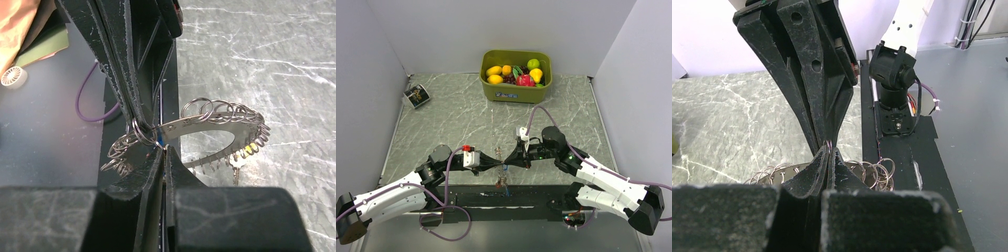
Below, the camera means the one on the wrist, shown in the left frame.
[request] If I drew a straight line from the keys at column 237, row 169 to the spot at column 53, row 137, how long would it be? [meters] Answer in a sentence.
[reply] In the real scene, the keys at column 237, row 169 and the spot at column 53, row 137 are separated by 0.379 meters, point to point.
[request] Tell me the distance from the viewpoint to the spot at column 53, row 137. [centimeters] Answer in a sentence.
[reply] The spot at column 53, row 137 is at a depth of 44.0 centimeters.
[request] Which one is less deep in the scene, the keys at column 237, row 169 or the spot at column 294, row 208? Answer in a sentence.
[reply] Comparing the keys at column 237, row 169 with the spot at column 294, row 208, the nearer to the camera is the spot at column 294, row 208.
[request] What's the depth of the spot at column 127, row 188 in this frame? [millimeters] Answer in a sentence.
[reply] The z-distance from the camera to the spot at column 127, row 188 is 79 millimeters.
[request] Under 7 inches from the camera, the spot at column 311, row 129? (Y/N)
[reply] N
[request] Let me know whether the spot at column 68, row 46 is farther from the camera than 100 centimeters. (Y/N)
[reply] N
